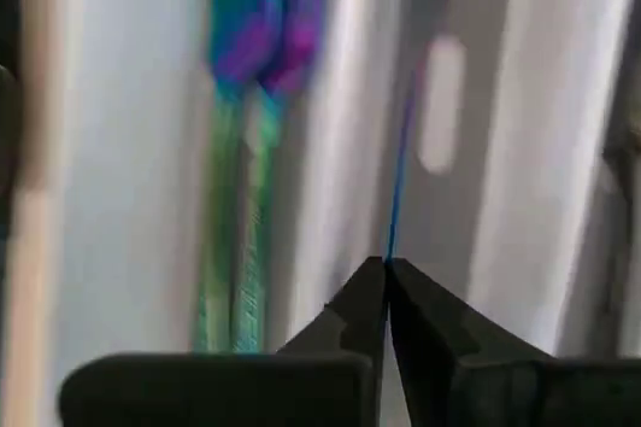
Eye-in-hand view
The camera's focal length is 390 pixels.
Input: How much should the hand move in the plane at right angles to the fingers to point right at the thin iridescent utensil seen at (398,175)? Use a full sentence.
Output: In the plane at right angles to the fingers, the tool must move to align with the thin iridescent utensil seen at (398,175) by 0.4 cm right and 2.2 cm up.
Input: Depth reading at the thin iridescent utensil seen at (398,175)? Use a full sentence.
Output: From where the picture was taken, the thin iridescent utensil seen at (398,175) is about 12.3 cm away.
